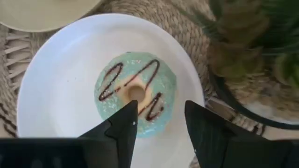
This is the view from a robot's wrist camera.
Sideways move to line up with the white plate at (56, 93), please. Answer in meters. 0.12m left
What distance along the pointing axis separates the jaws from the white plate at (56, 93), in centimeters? 7cm
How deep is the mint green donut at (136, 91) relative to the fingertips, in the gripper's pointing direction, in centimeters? 4cm
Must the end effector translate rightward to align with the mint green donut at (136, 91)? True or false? false
